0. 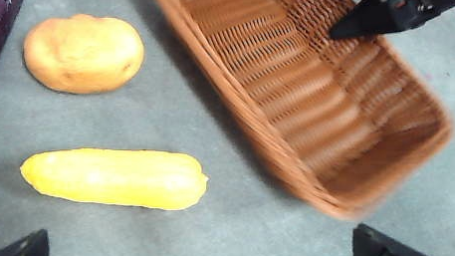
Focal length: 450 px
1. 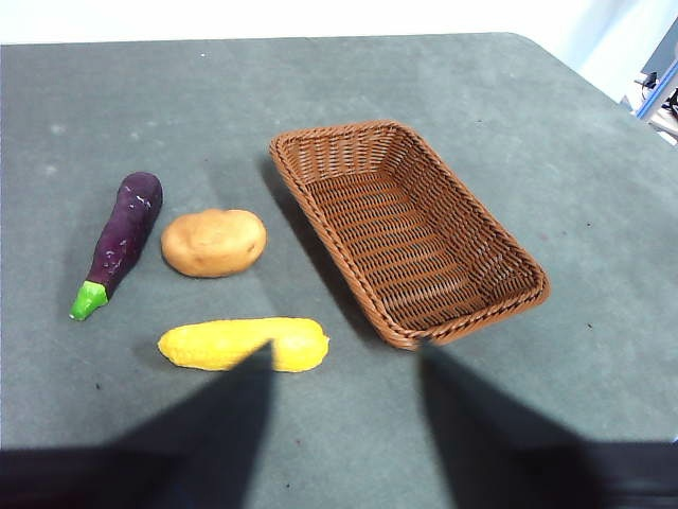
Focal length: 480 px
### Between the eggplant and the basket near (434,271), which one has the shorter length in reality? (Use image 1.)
the eggplant

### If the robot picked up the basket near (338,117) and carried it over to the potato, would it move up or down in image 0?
up

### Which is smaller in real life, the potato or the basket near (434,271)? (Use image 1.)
the potato

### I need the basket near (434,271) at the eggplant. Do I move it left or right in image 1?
left

